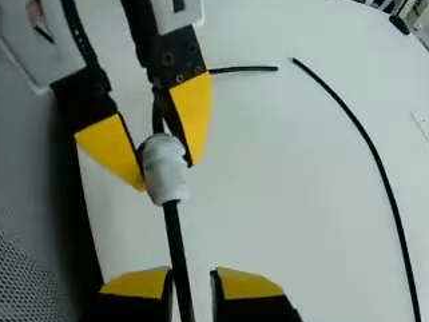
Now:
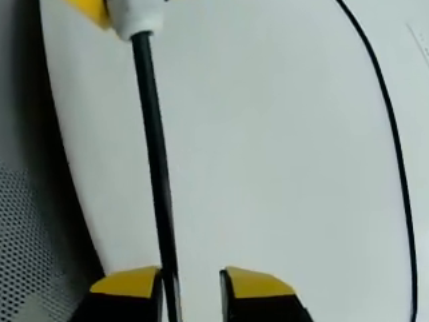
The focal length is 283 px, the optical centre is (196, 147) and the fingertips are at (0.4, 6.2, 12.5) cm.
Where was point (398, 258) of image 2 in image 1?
[403, 321]
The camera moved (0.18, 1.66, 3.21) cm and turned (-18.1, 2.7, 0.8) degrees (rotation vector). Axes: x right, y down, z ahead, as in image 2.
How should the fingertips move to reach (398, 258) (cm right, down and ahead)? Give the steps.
Same point in image 1: (403, 321)
Lens distortion: too large to triangulate
Depth by eye ≈ 23.1 cm
Right of the camera ≈ 21.9 cm
Down from the camera ≈ 12.0 cm
Offset = (right, down, depth) − fingertips = (21.9, 12.0, 23.1) − (0.4, 6.2, 12.5) = (21.5, 5.8, 10.6) cm
Between the fingers? no
